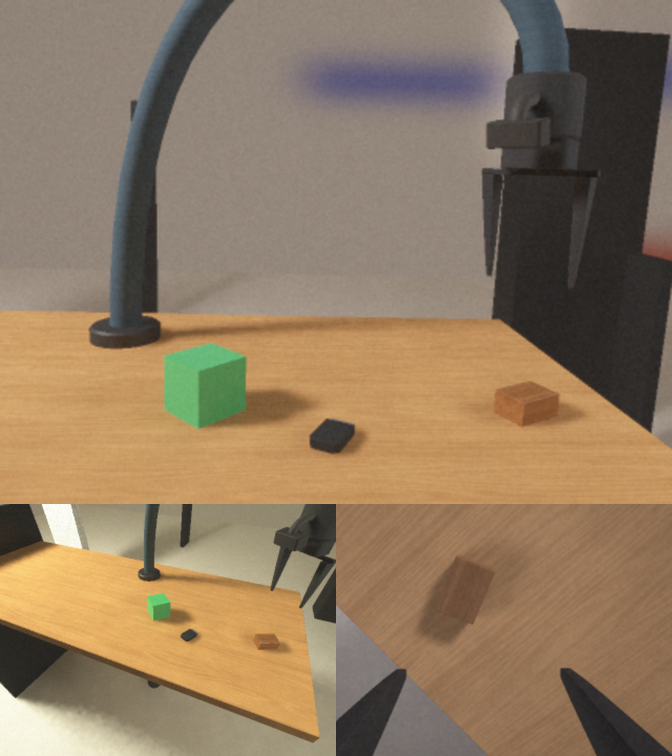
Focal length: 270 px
1. How far away from the viewer does the spot at (x=547, y=728) sit?
310 millimeters
2. Give the depth of the spot at (x=529, y=744) relative to the camera.
315 millimeters
3. How distant is the spot at (x=509, y=749) from the spot at (x=522, y=725)?
32 millimeters
4. Which sits further from the lens, the spot at (x=655, y=667) or the spot at (x=405, y=712)?
the spot at (x=405, y=712)
5. Give me the direct distance from the spot at (x=655, y=667) to the spot at (x=405, y=712).
1069 millimeters
6. which one closer to camera, the spot at (x=509, y=749) or the spot at (x=462, y=642)?
the spot at (x=462, y=642)
